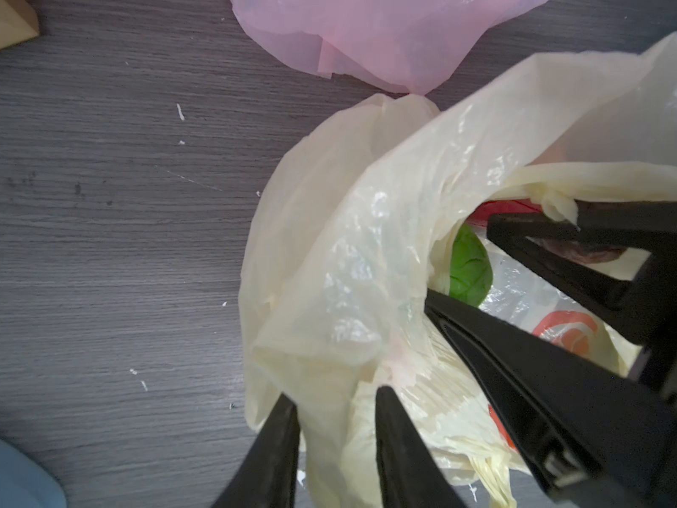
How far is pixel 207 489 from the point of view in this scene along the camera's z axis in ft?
0.629

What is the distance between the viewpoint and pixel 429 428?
0.475 feet

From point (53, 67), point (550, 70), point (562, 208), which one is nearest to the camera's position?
point (550, 70)

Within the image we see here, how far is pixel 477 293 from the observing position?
14.1cm

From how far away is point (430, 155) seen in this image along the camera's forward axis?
3.14 inches

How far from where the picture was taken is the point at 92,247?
0.170m

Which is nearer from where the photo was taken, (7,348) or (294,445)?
(294,445)

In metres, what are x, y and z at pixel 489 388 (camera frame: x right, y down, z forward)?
(0.058, 0.048, 0.113)

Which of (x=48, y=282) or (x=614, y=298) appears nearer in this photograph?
(x=614, y=298)

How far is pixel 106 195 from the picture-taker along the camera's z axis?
17.0 centimetres

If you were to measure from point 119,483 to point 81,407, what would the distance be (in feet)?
0.171

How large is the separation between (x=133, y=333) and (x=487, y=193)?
0.682 ft

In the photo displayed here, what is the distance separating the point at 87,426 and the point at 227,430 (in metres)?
0.084

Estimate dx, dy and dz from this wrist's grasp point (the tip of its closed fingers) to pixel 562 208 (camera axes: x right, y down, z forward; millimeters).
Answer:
(88, -64, 14)

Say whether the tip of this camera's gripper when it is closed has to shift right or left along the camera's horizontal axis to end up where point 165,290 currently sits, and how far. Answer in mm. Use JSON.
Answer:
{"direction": "left", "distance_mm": 108}

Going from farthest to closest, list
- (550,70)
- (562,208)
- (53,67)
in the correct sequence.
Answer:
(53,67)
(562,208)
(550,70)

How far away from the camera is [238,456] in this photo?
0.195 metres

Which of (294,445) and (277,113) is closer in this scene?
(294,445)

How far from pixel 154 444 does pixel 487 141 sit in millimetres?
241

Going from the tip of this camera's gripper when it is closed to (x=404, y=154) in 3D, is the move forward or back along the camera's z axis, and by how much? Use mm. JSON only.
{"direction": "back", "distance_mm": 20}

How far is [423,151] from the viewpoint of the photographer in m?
0.079

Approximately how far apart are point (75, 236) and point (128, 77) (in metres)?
0.096

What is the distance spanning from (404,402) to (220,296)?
126 mm

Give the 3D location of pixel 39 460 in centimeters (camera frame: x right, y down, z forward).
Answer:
(-18.3, 11.8, 17.1)

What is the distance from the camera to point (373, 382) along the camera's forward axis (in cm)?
8.9

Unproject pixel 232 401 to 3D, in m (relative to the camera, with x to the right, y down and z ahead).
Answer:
(-0.072, 0.093, 0.192)

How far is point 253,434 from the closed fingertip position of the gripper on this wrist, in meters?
0.132
